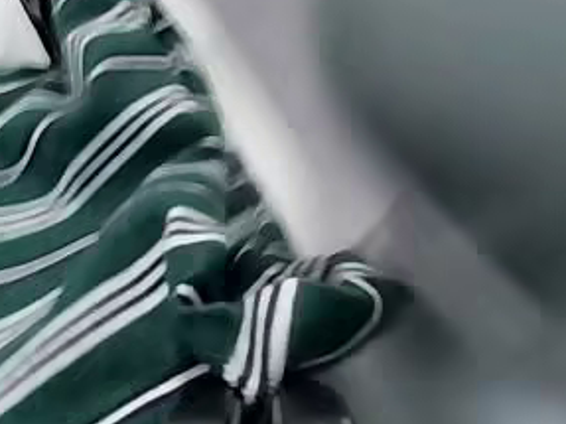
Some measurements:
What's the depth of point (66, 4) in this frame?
approximately 19.6 centimetres

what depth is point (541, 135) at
approximately 11.6 centimetres

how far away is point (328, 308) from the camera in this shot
approximately 9.0 centimetres

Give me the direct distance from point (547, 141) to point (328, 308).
approximately 5.5 centimetres

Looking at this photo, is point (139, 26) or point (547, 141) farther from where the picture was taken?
point (139, 26)

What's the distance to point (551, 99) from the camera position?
approximately 11.3 centimetres

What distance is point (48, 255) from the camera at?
approximately 16.0 centimetres

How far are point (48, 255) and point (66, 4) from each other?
approximately 8.3 centimetres

